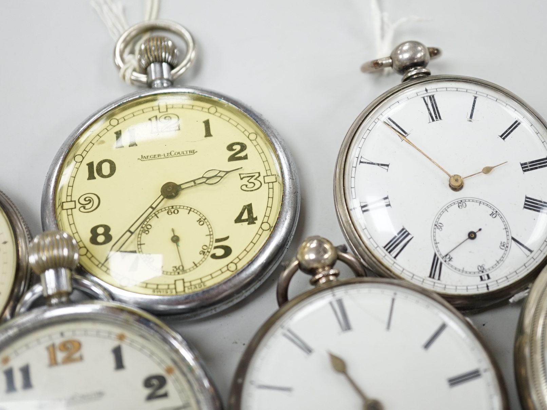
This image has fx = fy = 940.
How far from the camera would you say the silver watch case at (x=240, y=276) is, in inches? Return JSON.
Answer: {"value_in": 7.4}
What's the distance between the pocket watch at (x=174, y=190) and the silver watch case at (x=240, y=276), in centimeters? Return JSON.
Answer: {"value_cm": 2.4}
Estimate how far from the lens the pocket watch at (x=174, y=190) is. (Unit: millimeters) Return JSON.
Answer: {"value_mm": 195}
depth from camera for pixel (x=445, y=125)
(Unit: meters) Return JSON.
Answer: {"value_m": 0.197}
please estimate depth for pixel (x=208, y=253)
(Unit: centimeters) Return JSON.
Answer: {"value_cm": 19.1}
